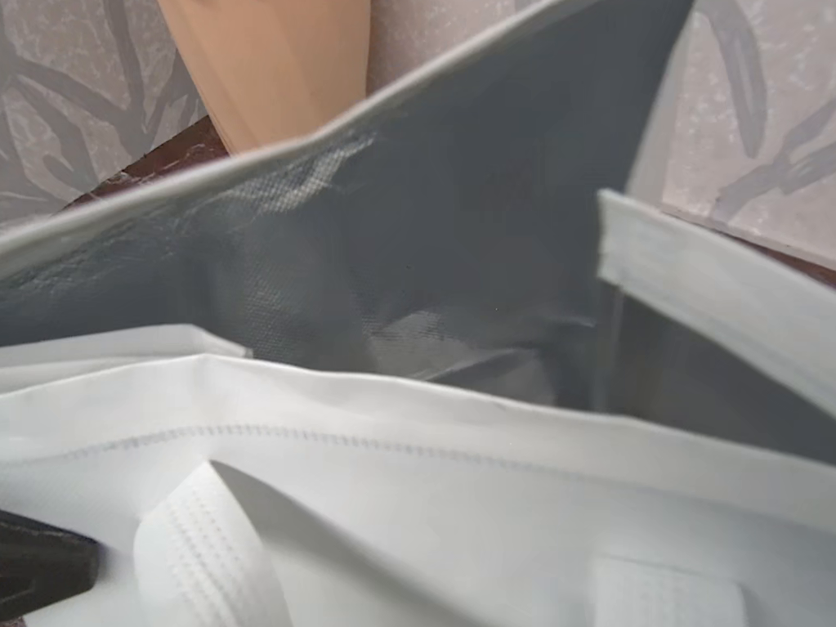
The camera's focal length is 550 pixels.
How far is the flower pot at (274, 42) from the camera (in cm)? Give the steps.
Actual span ≈ 17.3 cm
Opposite edges: (178, 49), (369, 5)
Span in the image = √((369 − 178)² + (49 − 5)²) = 196 px
Distance from the camera = focal length × actual span / span in the image = 550 × 17.3 / 196 = 48.5 cm
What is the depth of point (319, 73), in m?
0.491
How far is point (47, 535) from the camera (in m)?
0.146
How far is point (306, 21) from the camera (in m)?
0.452
